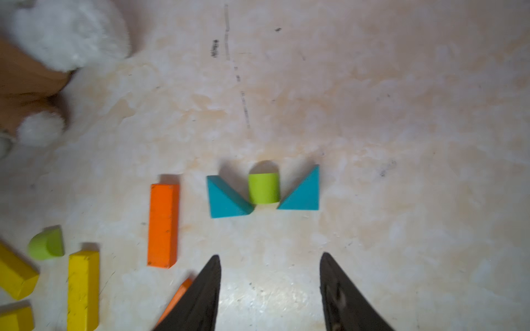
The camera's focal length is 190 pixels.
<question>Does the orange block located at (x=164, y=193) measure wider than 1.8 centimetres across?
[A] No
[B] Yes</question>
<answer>B</answer>
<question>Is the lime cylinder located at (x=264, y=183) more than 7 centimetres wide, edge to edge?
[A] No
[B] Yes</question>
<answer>A</answer>
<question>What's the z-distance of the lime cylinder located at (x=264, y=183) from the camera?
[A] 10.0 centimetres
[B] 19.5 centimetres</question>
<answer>B</answer>
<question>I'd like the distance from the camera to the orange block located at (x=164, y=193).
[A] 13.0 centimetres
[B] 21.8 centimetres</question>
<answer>B</answer>
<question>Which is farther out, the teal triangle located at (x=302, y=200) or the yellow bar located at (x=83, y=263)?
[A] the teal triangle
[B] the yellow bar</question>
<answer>B</answer>
